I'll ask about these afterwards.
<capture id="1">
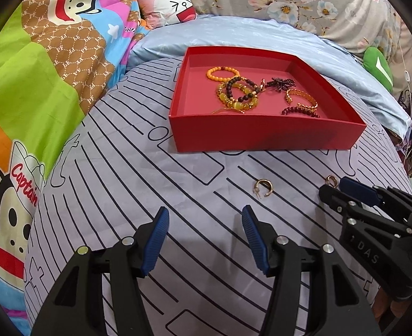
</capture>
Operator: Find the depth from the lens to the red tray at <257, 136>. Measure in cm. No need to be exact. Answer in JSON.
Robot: {"value_cm": 15}
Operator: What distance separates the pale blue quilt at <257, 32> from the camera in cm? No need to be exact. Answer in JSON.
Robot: {"value_cm": 47}
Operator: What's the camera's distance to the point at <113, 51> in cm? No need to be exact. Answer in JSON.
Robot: {"value_cm": 29}
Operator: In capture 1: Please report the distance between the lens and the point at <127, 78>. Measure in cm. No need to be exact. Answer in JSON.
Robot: {"value_cm": 30}
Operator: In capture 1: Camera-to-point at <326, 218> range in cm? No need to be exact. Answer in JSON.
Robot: {"value_cm": 13}
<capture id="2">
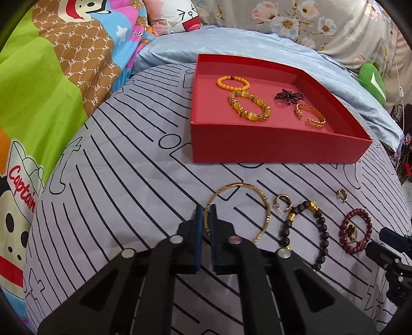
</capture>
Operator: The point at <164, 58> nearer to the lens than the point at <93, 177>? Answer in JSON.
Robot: {"value": false}
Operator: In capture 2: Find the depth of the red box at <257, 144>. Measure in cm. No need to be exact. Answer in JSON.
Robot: {"value_cm": 13}
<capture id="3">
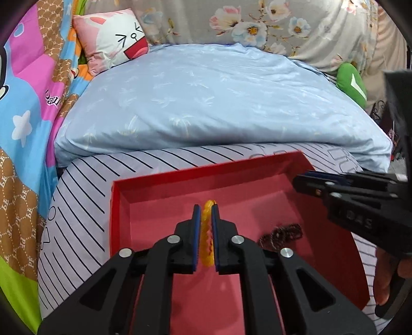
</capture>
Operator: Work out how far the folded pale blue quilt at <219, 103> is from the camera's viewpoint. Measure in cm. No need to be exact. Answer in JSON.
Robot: {"value_cm": 29}
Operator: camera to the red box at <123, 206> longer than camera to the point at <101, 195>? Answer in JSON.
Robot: {"value": false}
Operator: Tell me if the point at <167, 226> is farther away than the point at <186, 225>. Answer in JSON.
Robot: {"value": true}
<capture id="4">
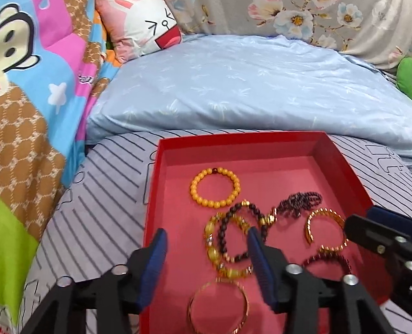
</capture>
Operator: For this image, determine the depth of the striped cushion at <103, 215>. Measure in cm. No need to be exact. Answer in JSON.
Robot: {"value_cm": 23}
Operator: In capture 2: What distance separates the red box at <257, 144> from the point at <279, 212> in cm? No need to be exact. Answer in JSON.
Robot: {"value_cm": 7}
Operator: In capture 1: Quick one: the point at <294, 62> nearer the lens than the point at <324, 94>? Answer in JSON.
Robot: {"value": false}
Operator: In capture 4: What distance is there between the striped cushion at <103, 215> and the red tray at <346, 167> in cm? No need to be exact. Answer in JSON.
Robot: {"value_cm": 32}
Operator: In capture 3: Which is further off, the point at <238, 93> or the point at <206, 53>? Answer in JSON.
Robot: {"value": "point at <206, 53>"}
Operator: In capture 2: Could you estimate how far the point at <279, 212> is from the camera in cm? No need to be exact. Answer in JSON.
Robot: {"value_cm": 13}
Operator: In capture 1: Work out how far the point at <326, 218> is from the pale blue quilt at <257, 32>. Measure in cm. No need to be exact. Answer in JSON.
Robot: {"value_cm": 69}
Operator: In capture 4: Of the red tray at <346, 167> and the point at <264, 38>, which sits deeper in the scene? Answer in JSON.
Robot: {"value": "point at <264, 38>"}
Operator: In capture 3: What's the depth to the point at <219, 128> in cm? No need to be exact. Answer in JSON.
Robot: {"value_cm": 25}
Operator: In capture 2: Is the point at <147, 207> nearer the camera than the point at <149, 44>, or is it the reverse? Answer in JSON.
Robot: {"value": "point at <147, 207>"}
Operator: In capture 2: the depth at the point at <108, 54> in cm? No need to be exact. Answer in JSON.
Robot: {"value_cm": 23}
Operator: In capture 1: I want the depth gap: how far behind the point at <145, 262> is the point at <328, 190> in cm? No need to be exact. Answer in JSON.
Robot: {"value_cm": 6}
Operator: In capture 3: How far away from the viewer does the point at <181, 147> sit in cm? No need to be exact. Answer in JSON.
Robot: {"value_cm": 25}
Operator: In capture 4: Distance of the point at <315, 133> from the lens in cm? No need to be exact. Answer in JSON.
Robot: {"value_cm": 26}
